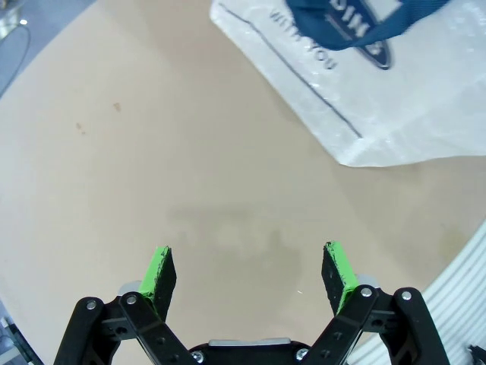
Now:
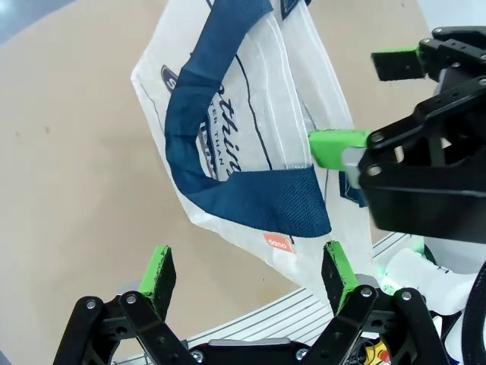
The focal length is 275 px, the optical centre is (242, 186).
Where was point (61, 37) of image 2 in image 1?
[110, 14]
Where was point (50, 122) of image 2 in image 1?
[118, 94]
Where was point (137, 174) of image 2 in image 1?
[251, 119]
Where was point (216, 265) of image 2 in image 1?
[387, 220]
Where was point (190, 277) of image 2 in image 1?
[357, 248]
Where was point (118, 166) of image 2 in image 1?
[221, 116]
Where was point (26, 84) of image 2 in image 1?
[80, 69]
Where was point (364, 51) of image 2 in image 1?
out of view
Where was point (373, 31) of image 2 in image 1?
out of view
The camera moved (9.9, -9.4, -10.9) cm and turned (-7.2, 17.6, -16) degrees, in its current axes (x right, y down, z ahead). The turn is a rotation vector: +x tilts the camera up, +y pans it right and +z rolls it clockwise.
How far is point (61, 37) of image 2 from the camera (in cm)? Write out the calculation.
Match in image 1: (110, 14)
Lens distortion: too large to triangulate
Depth by eye: about 31.7 cm
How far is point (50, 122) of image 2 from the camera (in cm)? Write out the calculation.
Match in image 1: (118, 94)
Lens distortion: too large to triangulate
Depth by eye: about 33.2 cm
